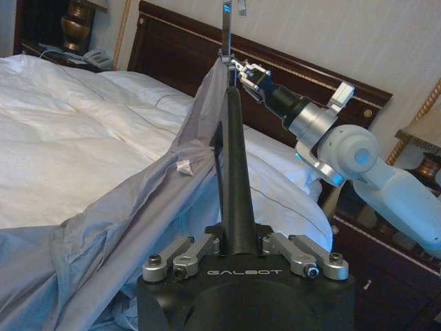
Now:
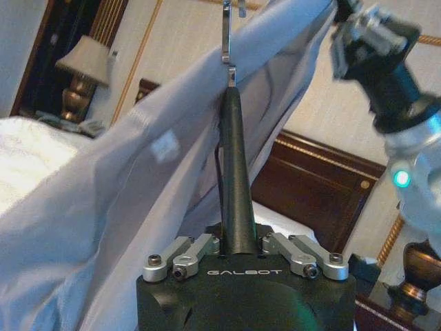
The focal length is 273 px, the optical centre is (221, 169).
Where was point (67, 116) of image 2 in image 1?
[70, 48]
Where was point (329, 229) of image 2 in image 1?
hidden
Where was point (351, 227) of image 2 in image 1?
hidden
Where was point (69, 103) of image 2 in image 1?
[70, 32]
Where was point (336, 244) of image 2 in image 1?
hidden
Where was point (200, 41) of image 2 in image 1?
out of view
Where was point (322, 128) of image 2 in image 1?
[329, 53]
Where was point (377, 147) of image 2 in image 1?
[385, 73]
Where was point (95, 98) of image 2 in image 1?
[95, 24]
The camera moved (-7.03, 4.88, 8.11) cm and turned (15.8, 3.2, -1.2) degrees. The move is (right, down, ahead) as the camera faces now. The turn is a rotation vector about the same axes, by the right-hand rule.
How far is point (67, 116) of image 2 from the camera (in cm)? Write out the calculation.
Same point in image 1: (70, 48)
Lens distortion: small
With the camera's turn undone = (70, 48) rotated by (-15.8, -3.2, 1.2) degrees = (64, 125)
Shift in y = 125 - 116 = 9 px, too small to triangulate
Depth by eye ≈ 235.0 cm
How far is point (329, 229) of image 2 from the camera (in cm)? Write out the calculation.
Same point in image 1: hidden, so can't triangulate
Depth by eye ≈ 168.0 cm
